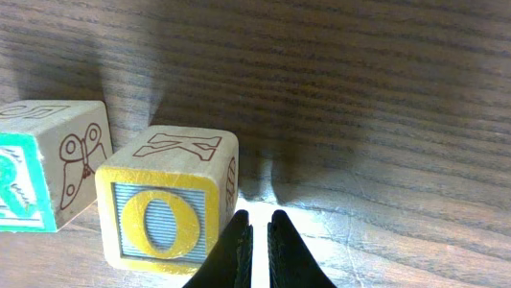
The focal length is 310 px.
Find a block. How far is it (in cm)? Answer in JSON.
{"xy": [166, 180], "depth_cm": 7.5}
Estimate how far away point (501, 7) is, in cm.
8.2
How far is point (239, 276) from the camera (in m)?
0.062
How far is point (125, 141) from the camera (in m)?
0.103
